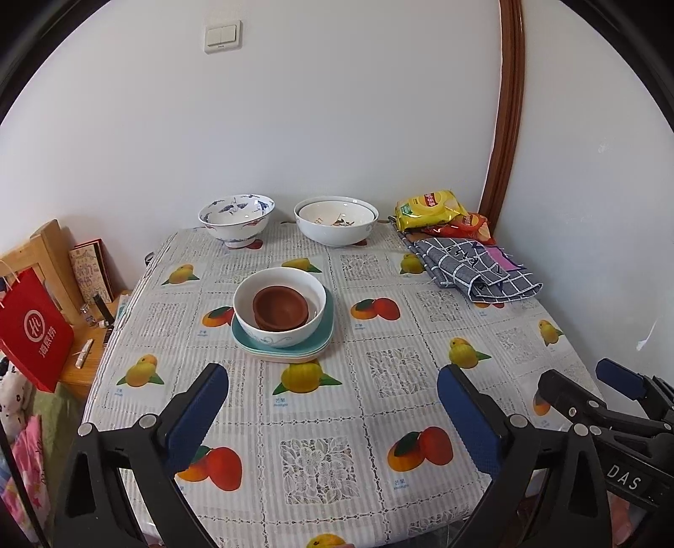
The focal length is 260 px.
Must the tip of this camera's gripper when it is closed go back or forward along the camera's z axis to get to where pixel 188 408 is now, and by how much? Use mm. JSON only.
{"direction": "back", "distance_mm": 57}

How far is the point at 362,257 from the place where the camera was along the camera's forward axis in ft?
1.760

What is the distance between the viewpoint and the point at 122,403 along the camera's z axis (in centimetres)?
24.8

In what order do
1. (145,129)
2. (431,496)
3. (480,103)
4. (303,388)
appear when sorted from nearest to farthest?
(431,496) < (303,388) < (145,129) < (480,103)

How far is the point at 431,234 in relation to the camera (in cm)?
63.8

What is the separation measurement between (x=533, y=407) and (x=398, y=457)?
9.31 inches

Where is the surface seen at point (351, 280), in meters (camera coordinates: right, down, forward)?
(0.034, -0.023, 0.488)

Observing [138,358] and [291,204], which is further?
[291,204]

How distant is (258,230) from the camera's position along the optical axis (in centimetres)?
54.0

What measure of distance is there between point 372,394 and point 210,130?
66.3cm

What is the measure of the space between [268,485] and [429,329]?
12.95 inches

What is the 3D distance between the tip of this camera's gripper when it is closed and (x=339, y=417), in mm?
190

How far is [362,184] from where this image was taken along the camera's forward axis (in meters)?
0.662

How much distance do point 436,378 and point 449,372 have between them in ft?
0.854

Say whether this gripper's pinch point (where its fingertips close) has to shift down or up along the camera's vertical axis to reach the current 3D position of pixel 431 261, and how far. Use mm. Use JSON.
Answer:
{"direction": "up", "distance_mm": 102}

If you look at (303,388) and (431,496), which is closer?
(431,496)

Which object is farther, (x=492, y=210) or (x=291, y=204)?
(x=492, y=210)

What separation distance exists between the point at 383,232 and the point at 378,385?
438mm

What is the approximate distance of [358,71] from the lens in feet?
1.508

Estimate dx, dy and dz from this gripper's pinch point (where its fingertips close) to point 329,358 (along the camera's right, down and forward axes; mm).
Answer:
(-5, 55, 221)

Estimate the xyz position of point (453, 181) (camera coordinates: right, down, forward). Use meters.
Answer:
(0.372, -0.347, 0.689)

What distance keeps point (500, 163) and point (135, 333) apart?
1.028 m

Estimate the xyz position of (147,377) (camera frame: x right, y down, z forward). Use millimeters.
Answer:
(-267, 121, 289)

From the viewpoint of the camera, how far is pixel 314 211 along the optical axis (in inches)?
25.02

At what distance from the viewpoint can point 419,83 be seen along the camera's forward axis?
48.7cm

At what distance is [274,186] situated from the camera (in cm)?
62.7

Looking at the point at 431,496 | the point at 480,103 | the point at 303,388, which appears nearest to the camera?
the point at 431,496
